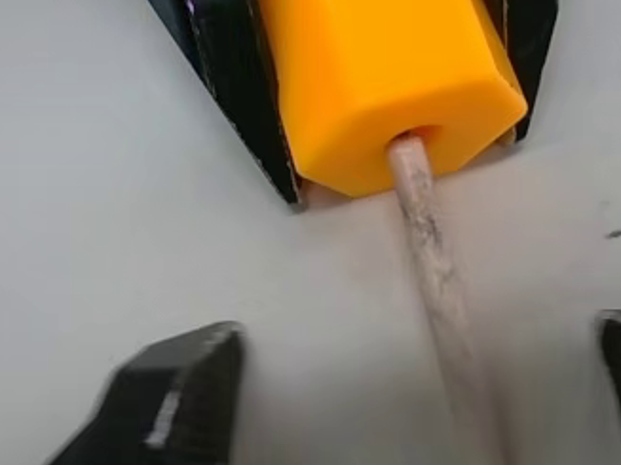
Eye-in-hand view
What is the depth value of point (139, 143) in mm?

115 millimetres

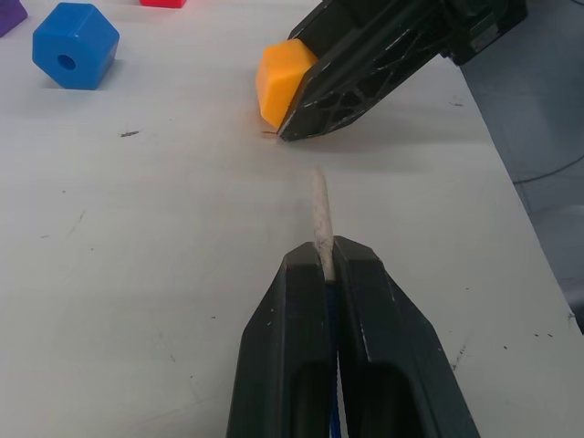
What is the depth value of point (324, 101) in mm?

136 millimetres

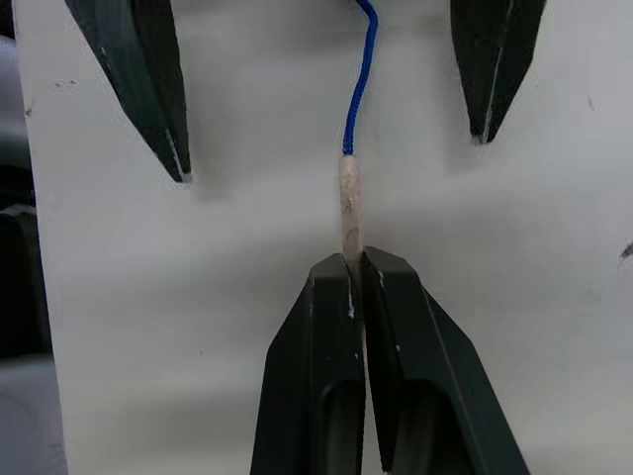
What is the depth value of point (45, 183) in mm?

110 millimetres

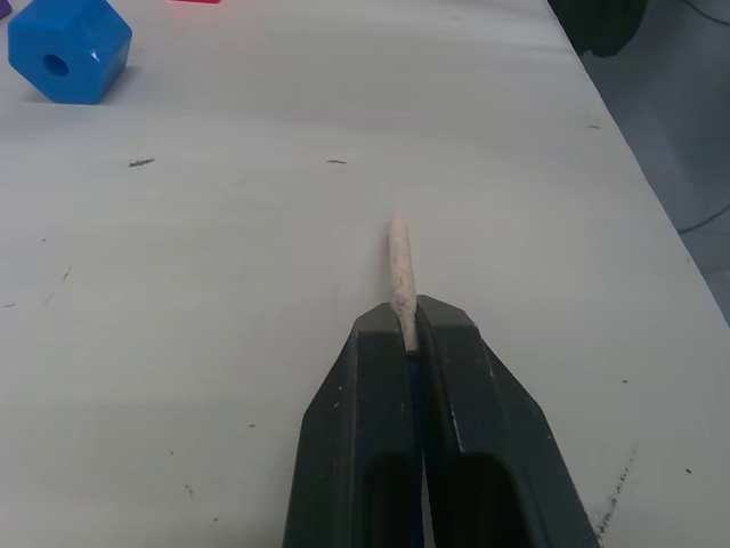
What is the depth value of point (521, 328) in mm?

108 millimetres

